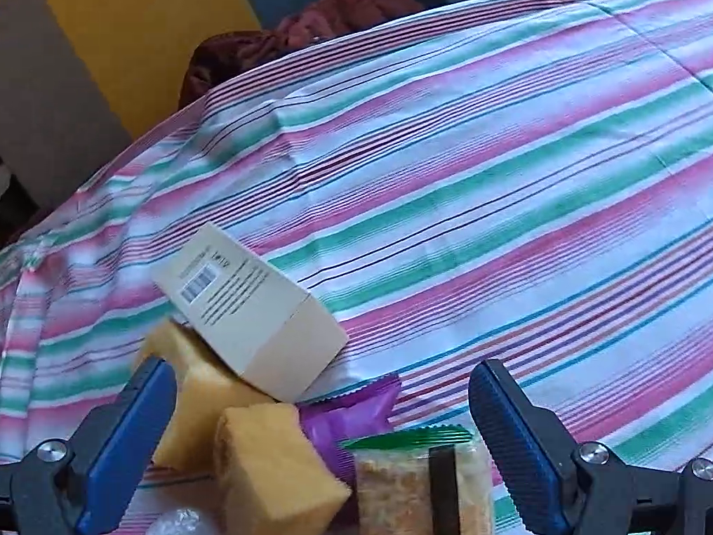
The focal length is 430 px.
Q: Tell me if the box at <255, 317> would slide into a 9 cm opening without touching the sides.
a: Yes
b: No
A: a: Yes
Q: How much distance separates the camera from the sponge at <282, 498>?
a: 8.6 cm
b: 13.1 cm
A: b: 13.1 cm
